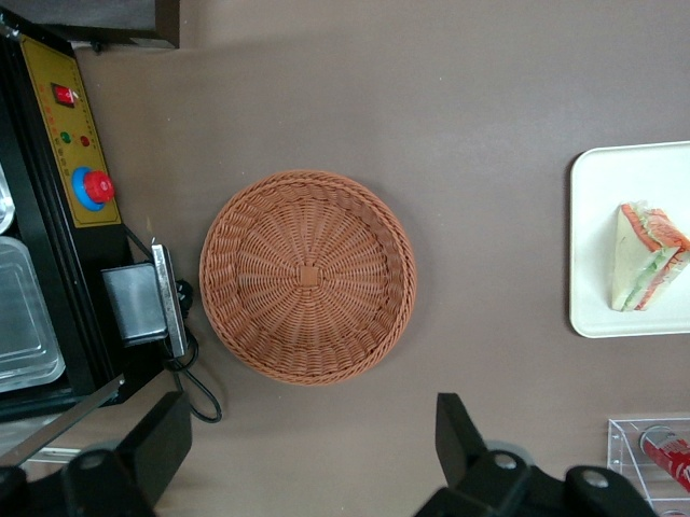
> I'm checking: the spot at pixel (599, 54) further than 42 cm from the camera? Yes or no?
Yes
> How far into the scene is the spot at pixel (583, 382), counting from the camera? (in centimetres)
61.5 cm
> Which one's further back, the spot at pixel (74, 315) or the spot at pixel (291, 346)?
The spot at pixel (291, 346)
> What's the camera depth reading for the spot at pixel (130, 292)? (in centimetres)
56.8 cm
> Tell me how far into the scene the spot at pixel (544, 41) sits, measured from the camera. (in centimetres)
54.4 cm
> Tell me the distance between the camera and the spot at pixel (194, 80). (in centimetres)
57.7 cm
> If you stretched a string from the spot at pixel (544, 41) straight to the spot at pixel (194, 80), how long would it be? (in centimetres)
47.4 cm
